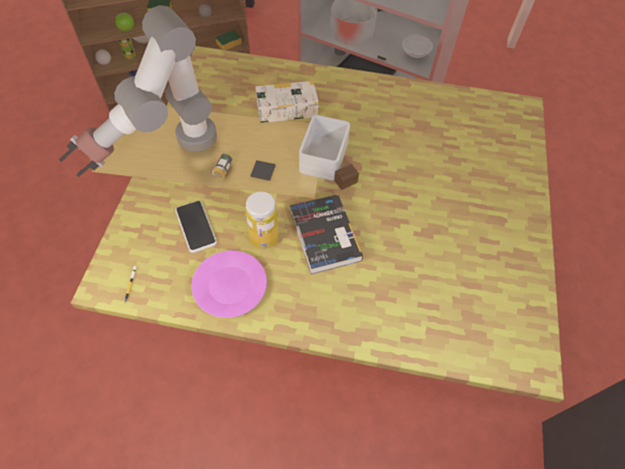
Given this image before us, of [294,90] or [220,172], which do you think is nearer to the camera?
[220,172]

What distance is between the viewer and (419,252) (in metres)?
1.245

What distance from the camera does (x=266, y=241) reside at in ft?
3.961

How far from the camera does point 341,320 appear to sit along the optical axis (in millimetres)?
1147

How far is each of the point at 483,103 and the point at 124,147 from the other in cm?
105.3

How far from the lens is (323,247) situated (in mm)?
1216

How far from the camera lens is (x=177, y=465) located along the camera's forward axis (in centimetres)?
180.2

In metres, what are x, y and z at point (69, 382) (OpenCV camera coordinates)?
(-0.935, 0.569, 1.946)

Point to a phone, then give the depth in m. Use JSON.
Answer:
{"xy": [195, 226], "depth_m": 1.260}

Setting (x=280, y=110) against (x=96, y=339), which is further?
(x=96, y=339)

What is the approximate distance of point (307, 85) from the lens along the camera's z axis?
146.0 cm

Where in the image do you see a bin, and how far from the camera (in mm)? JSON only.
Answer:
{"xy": [323, 146], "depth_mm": 1416}

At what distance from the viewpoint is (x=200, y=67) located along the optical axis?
158.0 centimetres

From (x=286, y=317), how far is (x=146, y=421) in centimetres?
104.8

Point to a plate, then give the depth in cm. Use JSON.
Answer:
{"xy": [229, 284], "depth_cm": 118.3}

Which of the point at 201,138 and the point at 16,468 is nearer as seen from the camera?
the point at 201,138

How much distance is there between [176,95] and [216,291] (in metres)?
0.498

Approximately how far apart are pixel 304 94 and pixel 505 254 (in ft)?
2.279

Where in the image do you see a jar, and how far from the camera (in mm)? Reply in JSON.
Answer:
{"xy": [262, 220], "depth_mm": 1128}

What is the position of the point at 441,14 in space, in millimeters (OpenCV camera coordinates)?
(502, -853, 1965)

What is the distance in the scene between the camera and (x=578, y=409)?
5.418ft
